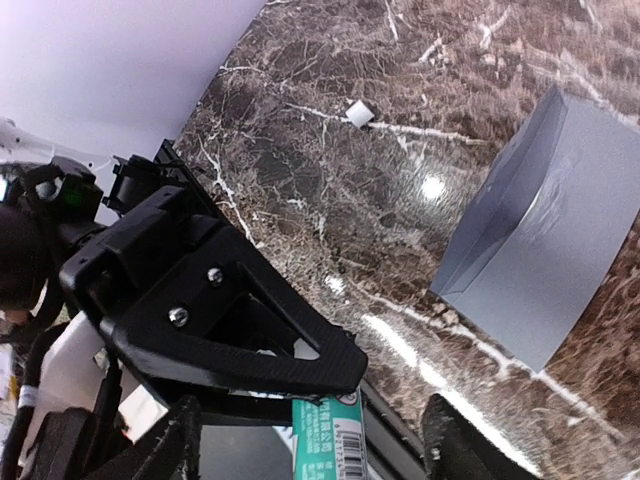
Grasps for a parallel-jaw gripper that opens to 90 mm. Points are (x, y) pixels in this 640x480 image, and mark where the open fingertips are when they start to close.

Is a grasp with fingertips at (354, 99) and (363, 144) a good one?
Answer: Yes

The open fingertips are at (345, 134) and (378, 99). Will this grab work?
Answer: Yes

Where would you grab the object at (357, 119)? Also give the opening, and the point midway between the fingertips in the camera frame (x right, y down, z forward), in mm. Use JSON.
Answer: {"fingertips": [[350, 104], [376, 135]], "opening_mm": 60, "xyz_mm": [57, -134, 359]}

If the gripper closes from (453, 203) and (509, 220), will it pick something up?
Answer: Yes

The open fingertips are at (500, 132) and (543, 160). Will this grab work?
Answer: No

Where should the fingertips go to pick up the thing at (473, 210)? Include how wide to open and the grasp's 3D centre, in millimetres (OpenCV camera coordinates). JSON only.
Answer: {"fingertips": [[467, 200], [499, 215]], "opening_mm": 30, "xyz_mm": [141, -27, 256]}

